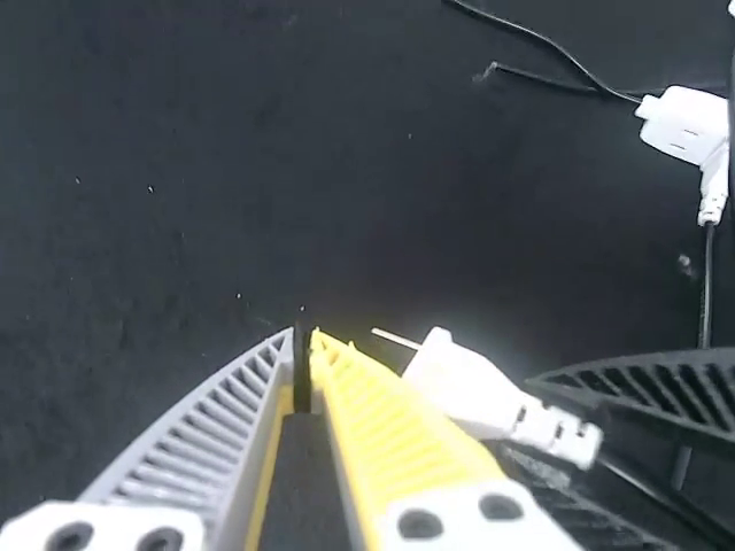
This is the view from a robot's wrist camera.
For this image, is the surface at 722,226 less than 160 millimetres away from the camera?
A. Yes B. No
B
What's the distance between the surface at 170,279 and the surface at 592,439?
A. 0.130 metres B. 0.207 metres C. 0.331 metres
B
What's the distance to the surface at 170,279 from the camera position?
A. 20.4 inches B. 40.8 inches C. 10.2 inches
C
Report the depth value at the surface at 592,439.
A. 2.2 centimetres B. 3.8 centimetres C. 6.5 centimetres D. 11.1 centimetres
D
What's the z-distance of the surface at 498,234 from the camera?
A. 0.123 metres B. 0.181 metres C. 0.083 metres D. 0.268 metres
D
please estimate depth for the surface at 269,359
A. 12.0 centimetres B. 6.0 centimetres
A
